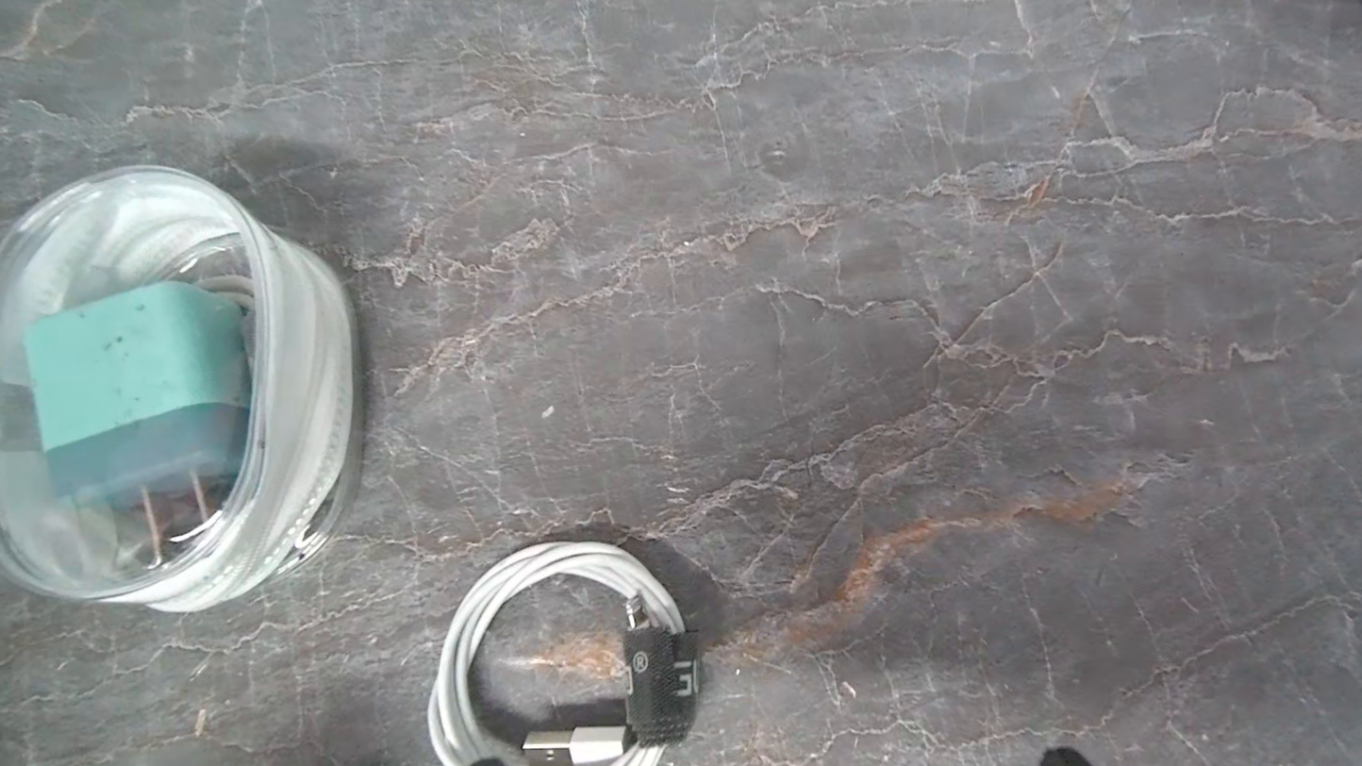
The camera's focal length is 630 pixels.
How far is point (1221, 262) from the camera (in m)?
0.186
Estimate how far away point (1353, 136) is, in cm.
19.2
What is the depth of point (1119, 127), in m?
0.195
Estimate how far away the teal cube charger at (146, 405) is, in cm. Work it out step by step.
True size ≈ 4.9 cm
Edges: (126, 290), (161, 491)
Apparent size = √((161 − 126)² + (491 − 290)²) = 204 px
Distance = focal length × true size ÷ apparent size = 630 × 4.9 ÷ 204 = 15.1 cm
